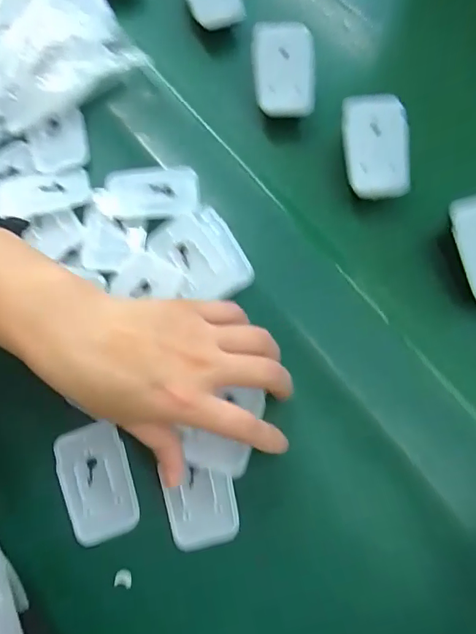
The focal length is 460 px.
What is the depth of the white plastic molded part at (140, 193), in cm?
35.0
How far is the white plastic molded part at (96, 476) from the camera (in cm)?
30.0
